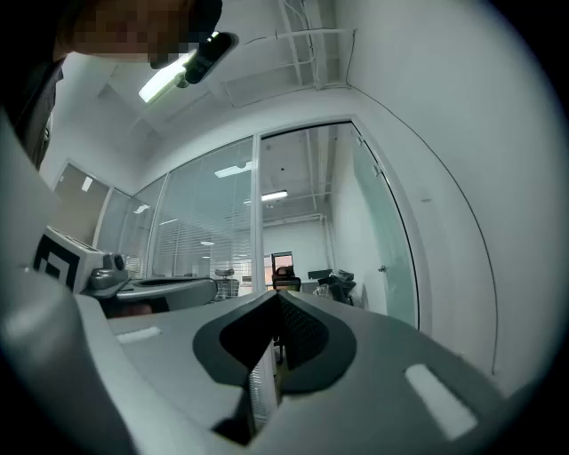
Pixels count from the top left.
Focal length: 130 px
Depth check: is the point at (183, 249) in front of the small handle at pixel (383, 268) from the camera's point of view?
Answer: Yes.
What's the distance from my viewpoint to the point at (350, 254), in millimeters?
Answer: Close to 2909 mm.
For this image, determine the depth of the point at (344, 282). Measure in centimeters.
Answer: Roughly 239.4 cm.
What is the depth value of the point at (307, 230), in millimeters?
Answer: Somewhere near 4992 mm.
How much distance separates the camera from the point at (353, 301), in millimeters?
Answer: About 2535 mm from the camera.
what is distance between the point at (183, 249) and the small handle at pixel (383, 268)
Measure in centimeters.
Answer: The distance is about 215.4 cm.
